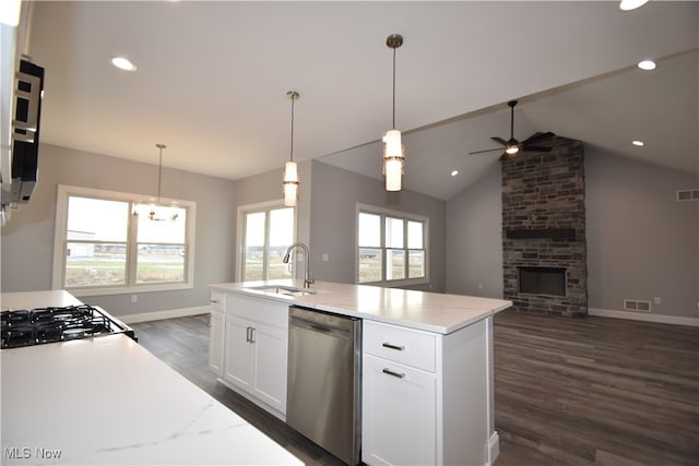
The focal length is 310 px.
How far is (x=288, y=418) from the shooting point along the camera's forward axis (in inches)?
82.0

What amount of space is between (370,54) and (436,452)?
250cm

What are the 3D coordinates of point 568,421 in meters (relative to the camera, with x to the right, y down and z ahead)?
(1.58, 1.36, 2.27)

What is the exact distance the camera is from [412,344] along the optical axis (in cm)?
152

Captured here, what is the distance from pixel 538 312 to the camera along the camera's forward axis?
6219 millimetres

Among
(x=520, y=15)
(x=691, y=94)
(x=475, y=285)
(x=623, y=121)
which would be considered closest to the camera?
(x=520, y=15)

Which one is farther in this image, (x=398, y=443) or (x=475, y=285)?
(x=475, y=285)

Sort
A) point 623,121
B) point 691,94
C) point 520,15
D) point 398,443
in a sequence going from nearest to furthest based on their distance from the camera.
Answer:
point 398,443 → point 520,15 → point 691,94 → point 623,121

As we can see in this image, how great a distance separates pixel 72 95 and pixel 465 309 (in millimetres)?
3911

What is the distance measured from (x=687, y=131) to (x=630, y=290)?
124 inches

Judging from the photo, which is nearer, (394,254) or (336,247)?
(336,247)

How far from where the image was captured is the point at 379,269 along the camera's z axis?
604 cm

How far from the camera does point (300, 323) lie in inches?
80.2

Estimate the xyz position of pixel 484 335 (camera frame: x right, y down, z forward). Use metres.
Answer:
(0.78, 0.59, 1.82)

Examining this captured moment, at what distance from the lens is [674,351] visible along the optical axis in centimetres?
376

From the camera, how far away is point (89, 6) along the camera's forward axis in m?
1.92

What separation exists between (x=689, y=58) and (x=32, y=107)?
4.18 metres

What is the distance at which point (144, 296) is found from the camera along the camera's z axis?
16.9 feet

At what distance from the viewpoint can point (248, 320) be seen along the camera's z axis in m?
2.45

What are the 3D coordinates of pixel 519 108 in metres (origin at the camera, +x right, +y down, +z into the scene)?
(2.79, -2.04, 5.16)

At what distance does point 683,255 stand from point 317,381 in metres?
6.64

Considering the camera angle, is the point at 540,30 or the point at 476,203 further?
the point at 476,203

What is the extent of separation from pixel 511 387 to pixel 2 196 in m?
3.60
